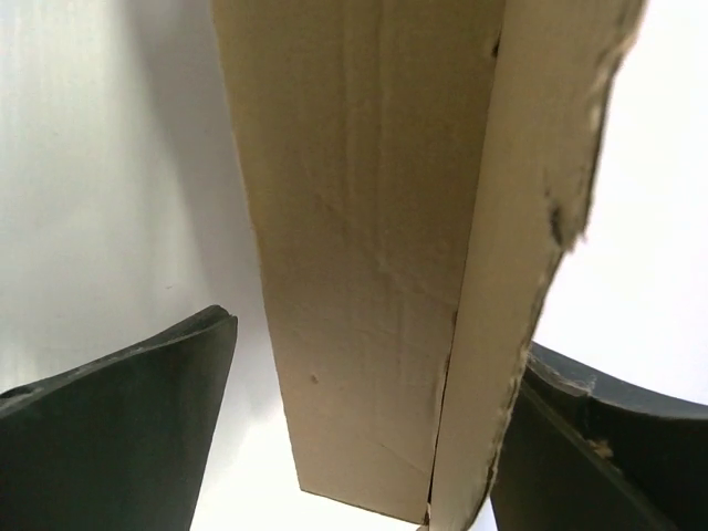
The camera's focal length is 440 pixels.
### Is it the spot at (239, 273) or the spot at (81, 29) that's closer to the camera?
The spot at (81, 29).

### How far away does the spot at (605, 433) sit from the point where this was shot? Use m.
0.062 m.

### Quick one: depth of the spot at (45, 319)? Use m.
0.175 m.

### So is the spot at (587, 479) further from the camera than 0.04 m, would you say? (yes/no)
Yes.

